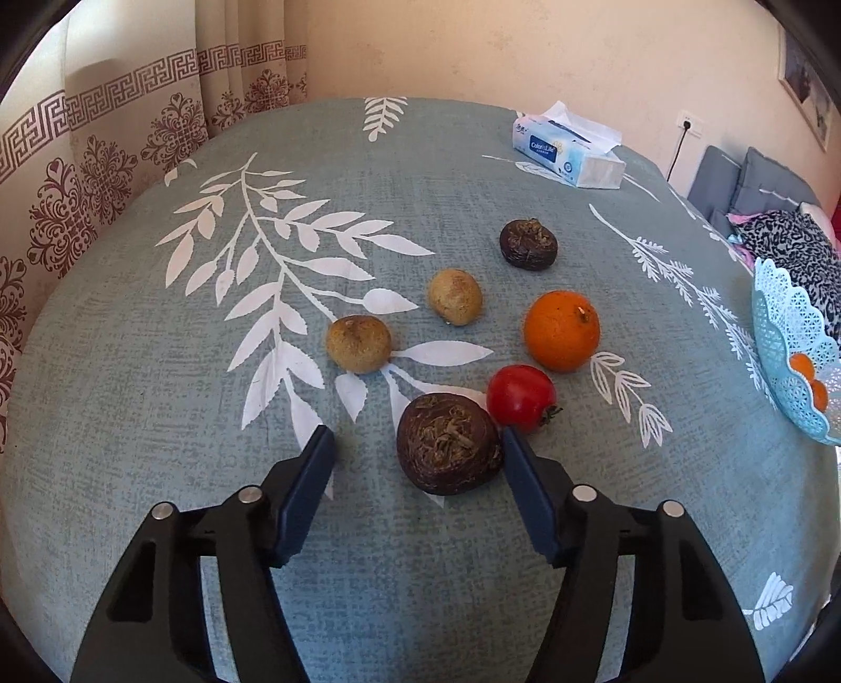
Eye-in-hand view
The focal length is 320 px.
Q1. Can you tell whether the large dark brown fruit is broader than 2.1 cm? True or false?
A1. True

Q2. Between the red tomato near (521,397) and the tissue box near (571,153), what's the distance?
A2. About 30.3 cm

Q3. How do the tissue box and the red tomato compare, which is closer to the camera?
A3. The red tomato

